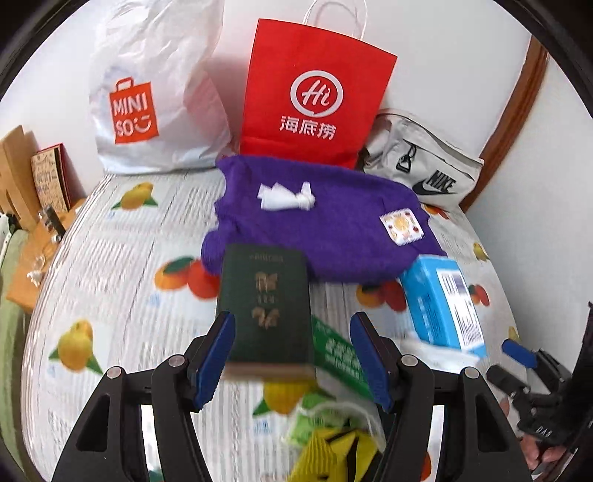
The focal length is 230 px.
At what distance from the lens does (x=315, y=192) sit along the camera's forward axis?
1.233 feet

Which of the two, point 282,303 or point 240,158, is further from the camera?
point 240,158

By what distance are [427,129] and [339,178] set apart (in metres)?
0.226

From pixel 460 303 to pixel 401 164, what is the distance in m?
0.302

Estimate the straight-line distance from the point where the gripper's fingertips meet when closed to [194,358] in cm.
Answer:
6.7

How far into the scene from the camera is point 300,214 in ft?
1.096

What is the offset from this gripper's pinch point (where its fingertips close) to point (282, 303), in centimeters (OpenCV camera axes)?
(-0.8, 0.2, 5.3)

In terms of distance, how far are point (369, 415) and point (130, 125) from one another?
0.447 m

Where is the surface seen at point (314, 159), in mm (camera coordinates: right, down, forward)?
(41, -184, 398)

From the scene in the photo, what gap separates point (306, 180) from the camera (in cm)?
37.8

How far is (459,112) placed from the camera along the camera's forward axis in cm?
40.2

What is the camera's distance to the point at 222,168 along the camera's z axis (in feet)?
1.076

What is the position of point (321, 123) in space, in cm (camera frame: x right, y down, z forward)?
(5.0, -23.0, 34.1)

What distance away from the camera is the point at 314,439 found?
14.1 centimetres

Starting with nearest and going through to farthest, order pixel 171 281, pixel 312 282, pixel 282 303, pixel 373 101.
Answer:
1. pixel 282 303
2. pixel 171 281
3. pixel 312 282
4. pixel 373 101

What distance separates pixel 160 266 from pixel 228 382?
154 millimetres

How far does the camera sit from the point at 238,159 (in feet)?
1.085

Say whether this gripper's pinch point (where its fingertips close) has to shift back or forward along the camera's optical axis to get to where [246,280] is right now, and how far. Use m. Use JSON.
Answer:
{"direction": "forward", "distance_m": 0.058}

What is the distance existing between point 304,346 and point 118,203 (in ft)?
1.117

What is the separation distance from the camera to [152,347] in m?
0.185

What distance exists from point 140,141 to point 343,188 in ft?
1.162

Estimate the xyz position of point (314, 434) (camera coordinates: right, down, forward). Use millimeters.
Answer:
(18, 146, 146)

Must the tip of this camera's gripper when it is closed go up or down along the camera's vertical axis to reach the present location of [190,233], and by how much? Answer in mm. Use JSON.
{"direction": "up", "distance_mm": 66}

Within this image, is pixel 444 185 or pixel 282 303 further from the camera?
pixel 444 185

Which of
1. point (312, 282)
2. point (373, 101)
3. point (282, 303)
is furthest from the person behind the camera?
point (373, 101)

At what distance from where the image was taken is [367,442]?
0.474ft

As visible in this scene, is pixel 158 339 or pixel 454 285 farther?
pixel 454 285
